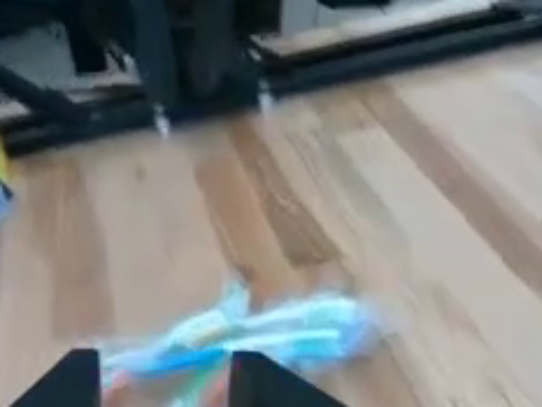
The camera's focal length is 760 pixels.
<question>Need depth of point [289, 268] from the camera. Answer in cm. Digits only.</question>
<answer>56.4</answer>
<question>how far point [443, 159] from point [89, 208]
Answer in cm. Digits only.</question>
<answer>30.3</answer>
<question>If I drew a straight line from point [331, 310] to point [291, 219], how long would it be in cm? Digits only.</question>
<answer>16.5</answer>
